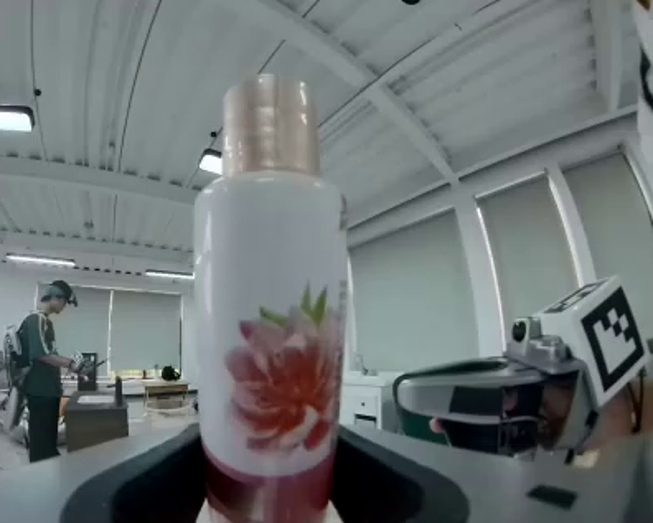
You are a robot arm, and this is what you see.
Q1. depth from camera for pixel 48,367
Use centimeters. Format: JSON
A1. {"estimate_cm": 103.8}

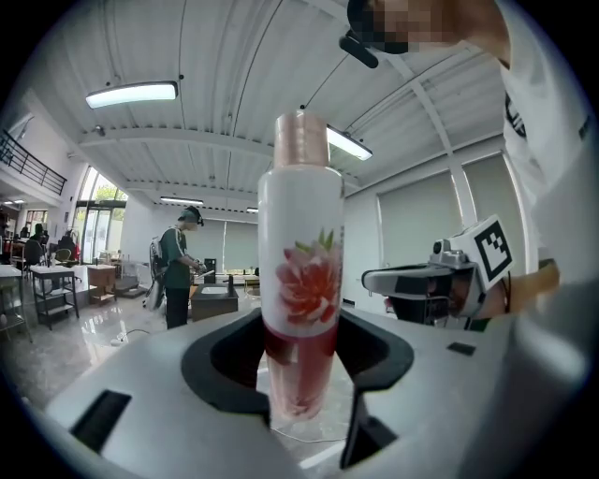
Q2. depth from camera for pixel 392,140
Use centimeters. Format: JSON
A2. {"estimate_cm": 173.1}

